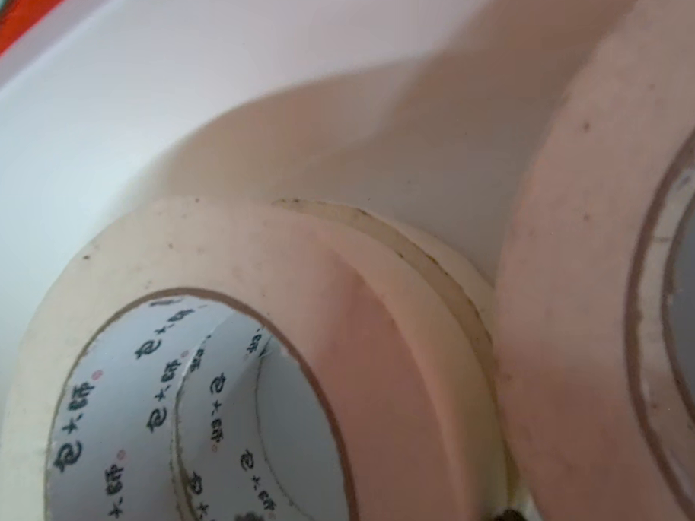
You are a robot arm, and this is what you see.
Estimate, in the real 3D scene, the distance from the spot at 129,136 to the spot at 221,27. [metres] roughly 0.043 metres
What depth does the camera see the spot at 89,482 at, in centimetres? roughly 12.7 centimetres
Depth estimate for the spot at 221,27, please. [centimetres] roughly 11.6 centimetres
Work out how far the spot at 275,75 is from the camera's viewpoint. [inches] roughly 5.2 inches
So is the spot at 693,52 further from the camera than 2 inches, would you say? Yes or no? yes
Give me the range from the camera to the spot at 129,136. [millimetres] roughly 141 millimetres
